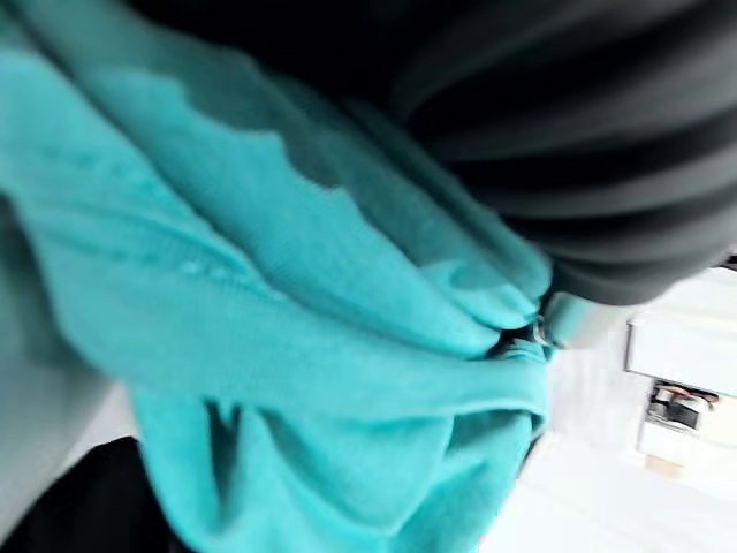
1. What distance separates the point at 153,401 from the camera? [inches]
3.1
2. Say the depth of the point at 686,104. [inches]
2.3
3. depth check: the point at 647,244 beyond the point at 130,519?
nope
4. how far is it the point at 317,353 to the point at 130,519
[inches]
4.6
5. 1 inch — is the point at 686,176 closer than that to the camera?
nope
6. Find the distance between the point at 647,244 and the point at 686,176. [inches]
1.0
